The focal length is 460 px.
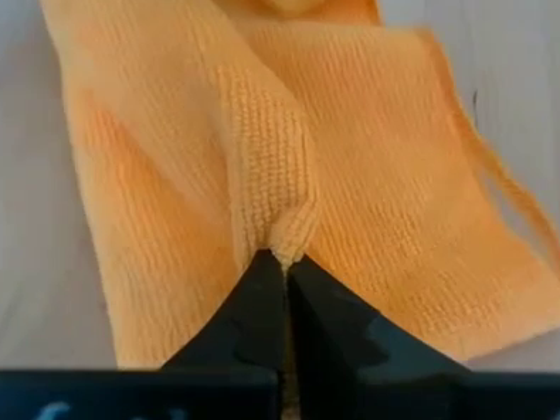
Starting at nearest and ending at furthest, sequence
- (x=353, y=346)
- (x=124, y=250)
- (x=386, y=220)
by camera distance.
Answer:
1. (x=353, y=346)
2. (x=124, y=250)
3. (x=386, y=220)

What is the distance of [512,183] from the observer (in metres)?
0.161

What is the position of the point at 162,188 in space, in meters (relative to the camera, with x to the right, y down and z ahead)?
(-0.032, -0.006, 0.123)

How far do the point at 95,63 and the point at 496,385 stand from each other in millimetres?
131

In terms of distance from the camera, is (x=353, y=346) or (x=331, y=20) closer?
(x=353, y=346)

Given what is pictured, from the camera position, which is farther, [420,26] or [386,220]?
[420,26]

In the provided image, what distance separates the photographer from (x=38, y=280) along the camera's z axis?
122mm

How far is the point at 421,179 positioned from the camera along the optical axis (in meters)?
0.152

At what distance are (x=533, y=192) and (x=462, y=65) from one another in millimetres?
56

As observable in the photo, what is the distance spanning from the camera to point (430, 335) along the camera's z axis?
126 mm

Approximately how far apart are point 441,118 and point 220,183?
0.089 meters

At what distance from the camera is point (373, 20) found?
0.186 meters

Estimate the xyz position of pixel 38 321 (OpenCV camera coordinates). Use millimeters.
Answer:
(-65, 30, 117)

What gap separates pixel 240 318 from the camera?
7.5 cm

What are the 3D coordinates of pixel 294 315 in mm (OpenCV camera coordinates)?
(2, 20, 90)

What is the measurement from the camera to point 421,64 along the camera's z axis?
0.173 metres

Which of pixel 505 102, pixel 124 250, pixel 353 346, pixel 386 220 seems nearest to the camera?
pixel 353 346

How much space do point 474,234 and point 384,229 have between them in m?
0.028

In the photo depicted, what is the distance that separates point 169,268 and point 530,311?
0.100 m

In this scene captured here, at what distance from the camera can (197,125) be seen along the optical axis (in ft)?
0.408

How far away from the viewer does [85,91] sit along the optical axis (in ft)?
0.431

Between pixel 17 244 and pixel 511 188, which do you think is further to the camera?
pixel 511 188

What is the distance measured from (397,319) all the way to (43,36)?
0.507 ft
